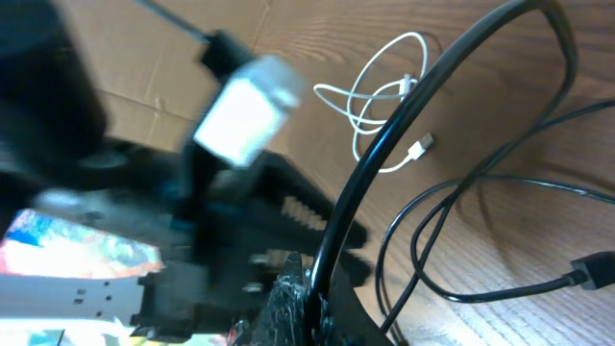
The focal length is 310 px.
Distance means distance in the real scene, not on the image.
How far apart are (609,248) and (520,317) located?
0.213ft

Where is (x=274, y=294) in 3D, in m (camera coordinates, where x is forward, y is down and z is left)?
(0.071, 0.028, 0.007)

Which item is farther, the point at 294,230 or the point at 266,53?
the point at 266,53

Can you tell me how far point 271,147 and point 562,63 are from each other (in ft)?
1.454

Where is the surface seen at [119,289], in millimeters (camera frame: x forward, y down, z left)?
(388, 148, 232)

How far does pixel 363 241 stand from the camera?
0.195m

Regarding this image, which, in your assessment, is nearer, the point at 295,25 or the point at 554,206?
the point at 554,206

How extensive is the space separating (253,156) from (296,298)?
79 millimetres

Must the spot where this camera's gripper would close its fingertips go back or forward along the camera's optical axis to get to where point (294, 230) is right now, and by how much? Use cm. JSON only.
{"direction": "forward", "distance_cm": 6.0}

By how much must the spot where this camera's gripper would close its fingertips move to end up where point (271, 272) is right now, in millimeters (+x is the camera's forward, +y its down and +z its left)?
(63, 16, 17)

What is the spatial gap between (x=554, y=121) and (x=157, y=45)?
0.866m

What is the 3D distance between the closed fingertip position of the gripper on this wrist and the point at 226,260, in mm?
67

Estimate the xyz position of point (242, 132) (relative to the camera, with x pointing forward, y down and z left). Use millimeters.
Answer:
(132, -17, 26)

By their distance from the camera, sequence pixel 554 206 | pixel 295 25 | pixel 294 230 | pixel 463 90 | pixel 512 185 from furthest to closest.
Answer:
1. pixel 295 25
2. pixel 463 90
3. pixel 512 185
4. pixel 554 206
5. pixel 294 230

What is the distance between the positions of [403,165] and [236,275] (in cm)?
21.2

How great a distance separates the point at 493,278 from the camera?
0.710ft

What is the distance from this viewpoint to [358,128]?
38.4cm

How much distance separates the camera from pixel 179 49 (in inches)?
32.64

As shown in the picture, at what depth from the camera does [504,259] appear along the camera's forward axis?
21.4cm

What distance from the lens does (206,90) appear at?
0.897 m

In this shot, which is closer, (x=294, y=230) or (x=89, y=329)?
(x=294, y=230)

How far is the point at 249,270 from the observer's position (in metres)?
0.154

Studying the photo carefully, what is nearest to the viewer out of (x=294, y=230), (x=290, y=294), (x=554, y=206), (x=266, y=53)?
(x=290, y=294)

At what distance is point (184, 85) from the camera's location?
0.871 m

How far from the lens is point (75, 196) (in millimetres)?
159

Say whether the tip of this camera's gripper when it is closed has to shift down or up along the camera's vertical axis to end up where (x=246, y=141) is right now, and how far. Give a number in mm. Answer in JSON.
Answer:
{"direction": "up", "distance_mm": 48}

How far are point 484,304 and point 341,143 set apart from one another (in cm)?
24.3
